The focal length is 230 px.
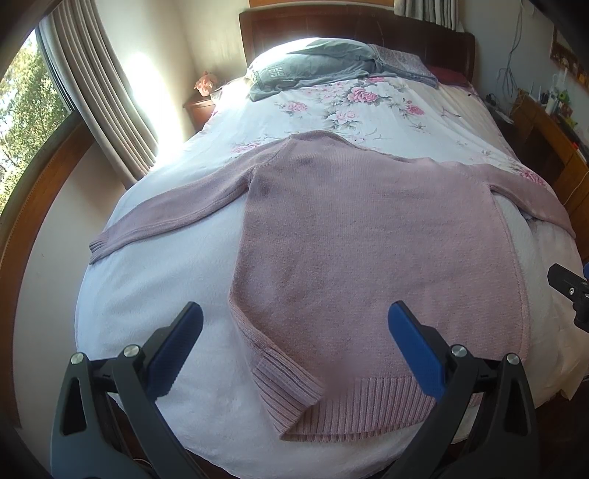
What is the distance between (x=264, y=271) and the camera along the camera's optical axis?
30.0cm

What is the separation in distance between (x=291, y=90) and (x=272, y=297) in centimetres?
105.9

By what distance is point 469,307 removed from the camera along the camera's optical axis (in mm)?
214

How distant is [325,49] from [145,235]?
1.280m

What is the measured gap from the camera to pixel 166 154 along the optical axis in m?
1.184

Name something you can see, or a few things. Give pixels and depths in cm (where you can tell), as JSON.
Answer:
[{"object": "pink knit sweater", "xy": [368, 251], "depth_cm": 29.3}, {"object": "curtained window", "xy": [91, 92]}]

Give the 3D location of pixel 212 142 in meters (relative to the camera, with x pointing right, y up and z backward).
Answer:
(-0.309, 0.371, -0.743)

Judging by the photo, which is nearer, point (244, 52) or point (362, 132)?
point (362, 132)

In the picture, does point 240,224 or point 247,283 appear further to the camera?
point 240,224

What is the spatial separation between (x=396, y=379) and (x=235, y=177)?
438 millimetres

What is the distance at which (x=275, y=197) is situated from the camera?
364 millimetres

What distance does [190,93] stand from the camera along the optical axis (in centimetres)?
145.9

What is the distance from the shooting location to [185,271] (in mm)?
337

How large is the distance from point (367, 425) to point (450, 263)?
0.750 ft

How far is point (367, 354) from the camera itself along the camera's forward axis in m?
0.228

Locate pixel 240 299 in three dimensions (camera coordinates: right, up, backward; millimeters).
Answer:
(-73, -73, -285)

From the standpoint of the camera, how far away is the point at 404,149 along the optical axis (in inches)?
24.14

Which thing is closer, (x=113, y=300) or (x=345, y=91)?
(x=113, y=300)
